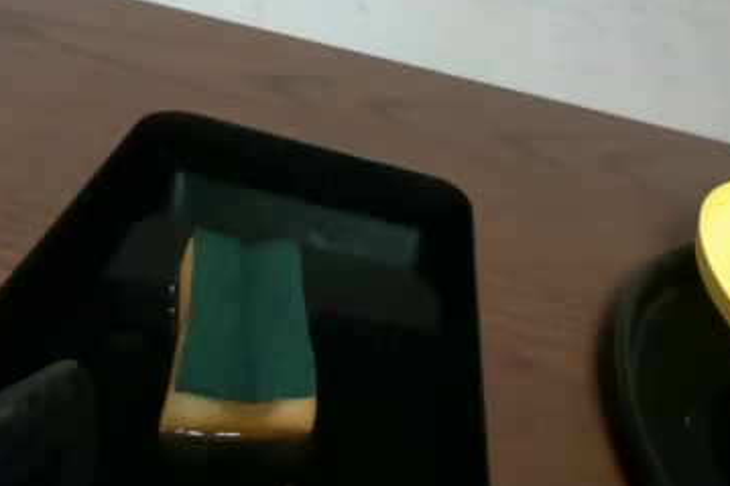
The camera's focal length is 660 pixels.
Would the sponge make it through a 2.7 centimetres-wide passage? No.
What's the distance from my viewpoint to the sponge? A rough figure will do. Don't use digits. Twenty-four centimetres.
